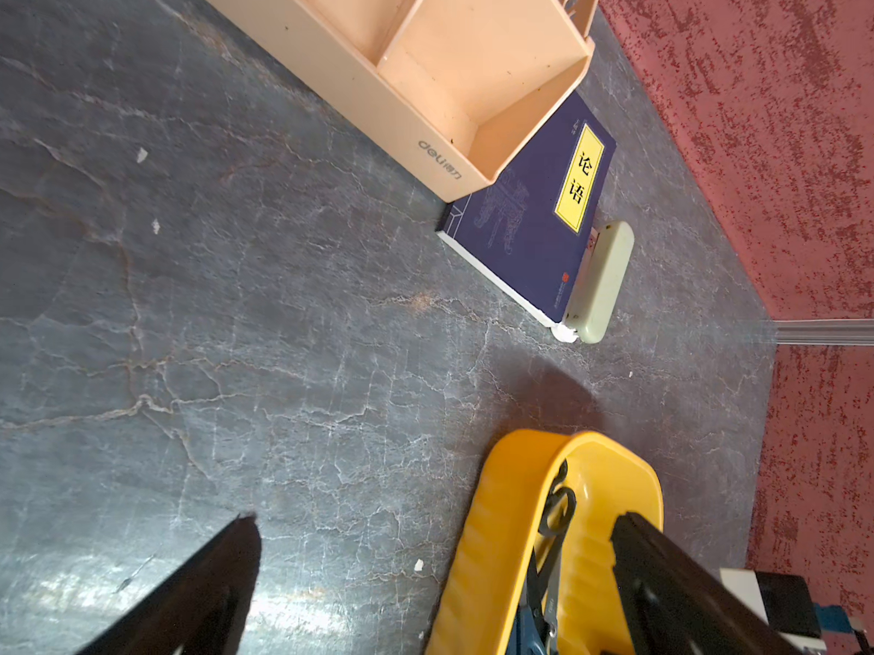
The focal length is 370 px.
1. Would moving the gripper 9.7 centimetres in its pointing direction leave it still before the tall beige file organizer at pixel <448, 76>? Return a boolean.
True
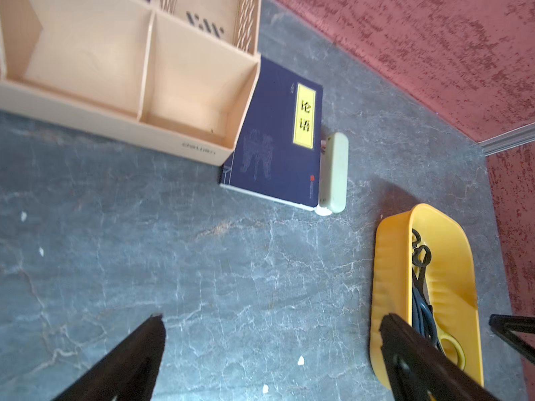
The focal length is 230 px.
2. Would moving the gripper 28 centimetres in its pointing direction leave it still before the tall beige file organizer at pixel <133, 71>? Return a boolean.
False
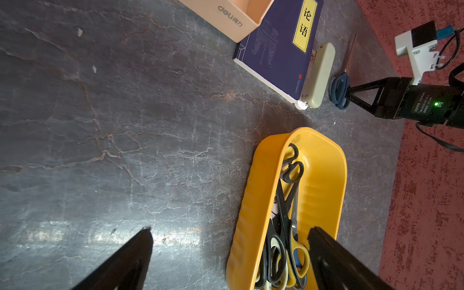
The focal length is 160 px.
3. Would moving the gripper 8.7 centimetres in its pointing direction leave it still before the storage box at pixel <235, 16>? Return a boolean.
True
